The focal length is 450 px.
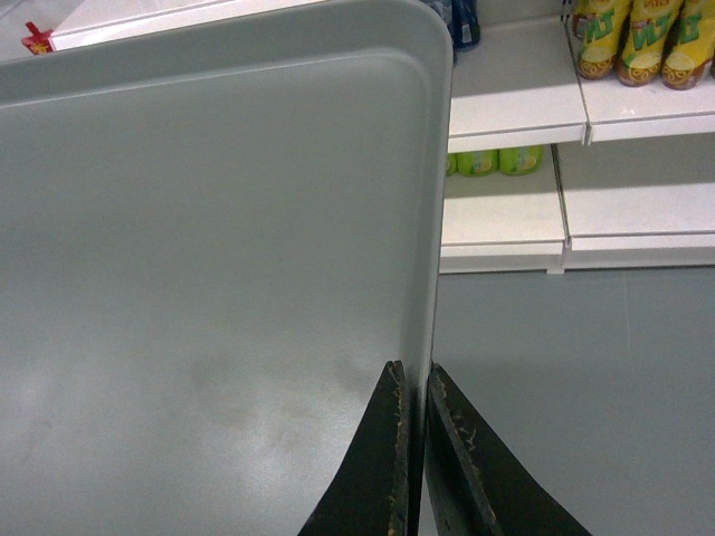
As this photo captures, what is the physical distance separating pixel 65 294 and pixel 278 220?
7.2 centimetres

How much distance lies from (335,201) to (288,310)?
3.7 centimetres

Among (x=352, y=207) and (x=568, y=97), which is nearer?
(x=352, y=207)

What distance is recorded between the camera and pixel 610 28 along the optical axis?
74.0 centimetres

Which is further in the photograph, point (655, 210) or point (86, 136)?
point (655, 210)

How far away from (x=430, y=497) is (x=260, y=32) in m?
0.156

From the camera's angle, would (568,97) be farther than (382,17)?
Yes

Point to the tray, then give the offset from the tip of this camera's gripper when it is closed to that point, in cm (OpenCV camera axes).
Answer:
(213, 223), offset (-5.7, -4.0, 4.0)

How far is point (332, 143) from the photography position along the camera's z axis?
14.7 centimetres

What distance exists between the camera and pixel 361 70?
0.157 meters

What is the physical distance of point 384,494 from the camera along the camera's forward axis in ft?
0.212

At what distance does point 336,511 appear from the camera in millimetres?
62

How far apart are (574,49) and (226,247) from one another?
3.188 ft

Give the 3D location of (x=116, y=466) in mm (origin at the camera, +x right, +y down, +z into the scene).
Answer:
(-63, 47, 112)

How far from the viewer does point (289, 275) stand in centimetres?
12.6

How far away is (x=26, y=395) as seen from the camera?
5.06 inches

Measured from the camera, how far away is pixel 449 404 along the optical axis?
83 mm

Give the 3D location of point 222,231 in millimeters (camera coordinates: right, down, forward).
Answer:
(-45, -14, 139)
